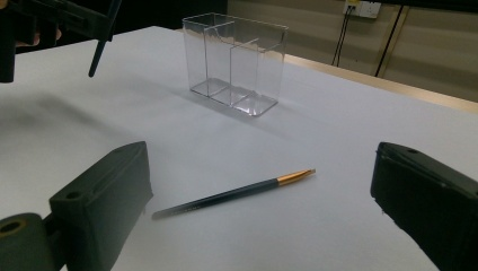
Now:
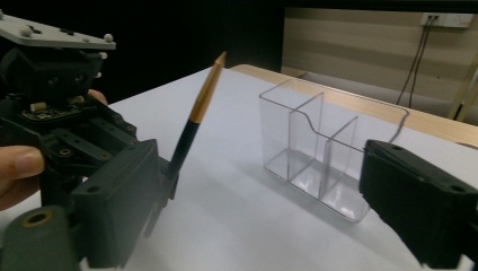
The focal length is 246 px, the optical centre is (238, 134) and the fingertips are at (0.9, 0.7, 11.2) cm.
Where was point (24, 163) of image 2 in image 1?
out of view
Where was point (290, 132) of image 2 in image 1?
[206, 60]
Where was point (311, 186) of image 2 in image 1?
[225, 96]
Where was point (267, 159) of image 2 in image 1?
[193, 85]
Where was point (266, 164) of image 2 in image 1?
[192, 88]
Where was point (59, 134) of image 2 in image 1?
out of view
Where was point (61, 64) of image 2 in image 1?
out of view
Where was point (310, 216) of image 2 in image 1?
[222, 115]
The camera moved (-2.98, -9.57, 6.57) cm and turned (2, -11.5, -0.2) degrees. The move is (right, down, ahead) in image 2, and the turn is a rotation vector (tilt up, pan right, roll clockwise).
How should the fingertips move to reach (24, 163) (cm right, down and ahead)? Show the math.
Same point in image 1: out of view, so can't triangulate
Estimated depth ≈ 14.3 cm
Right of the camera ≈ -12.6 cm
Down from the camera ≈ 1.7 cm
Offset = (right, down, depth) - fingertips = (-12.6, 1.7, 14.3) - (0.9, 0.7, 11.2) = (-13.5, 1.0, 3.1) cm
Would the fingertips close on that exact spot? no
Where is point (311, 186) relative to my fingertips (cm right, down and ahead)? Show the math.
Same point in image 1: (225, 96)
Lens distortion: small
Without the rotation = (225, 96) rotated by (-2, 11.5, 0.2) degrees = (275, 104)
Parallax in y = 104 - 186 = -82 px
Pixels from centre = 104 - 134 = -30 px
Depth = (focal length · move down - pixels from centre · move ahead) / parallax = (246 · (-9.57) - (-30) · 6.57) / (-82) = (-2354.22 - (-197.1)) / (-82) = -2157.12 / (-82) = 26.3 cm
Right of the camera = (x - centre x) · depth / focal length = (311 - 238) · 26.3 / 246 = 7.8 cm
Down from the camera = (y - centre y) · depth / focal length = (186 - 134) · 26.3 / 246 = 5.6 cm
Offset = (right, down, depth) - fingertips = (7.8, 5.6, 26.3) - (0.9, 0.7, 11.2) = (6.9, 4.9, 15.1) cm
Would the fingertips close on that exact spot? no
